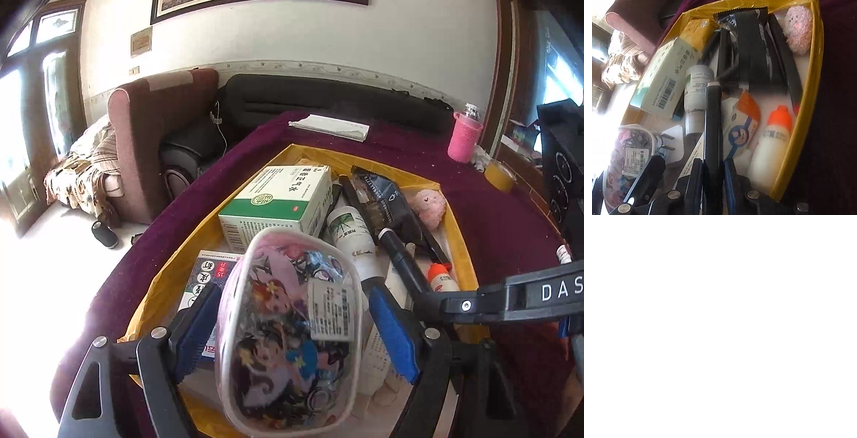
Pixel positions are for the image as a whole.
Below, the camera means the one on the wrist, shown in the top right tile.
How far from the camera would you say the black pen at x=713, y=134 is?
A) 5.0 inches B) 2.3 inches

A) 5.0 inches

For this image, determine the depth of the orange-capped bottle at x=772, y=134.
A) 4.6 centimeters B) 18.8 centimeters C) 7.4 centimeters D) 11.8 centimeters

D) 11.8 centimeters

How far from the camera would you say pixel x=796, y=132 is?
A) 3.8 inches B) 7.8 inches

A) 3.8 inches

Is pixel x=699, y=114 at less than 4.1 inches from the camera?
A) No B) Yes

A) No

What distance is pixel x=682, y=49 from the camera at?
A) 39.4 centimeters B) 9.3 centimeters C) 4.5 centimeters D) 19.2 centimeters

D) 19.2 centimeters

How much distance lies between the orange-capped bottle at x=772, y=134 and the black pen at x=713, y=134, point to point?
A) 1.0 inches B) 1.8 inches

B) 1.8 inches

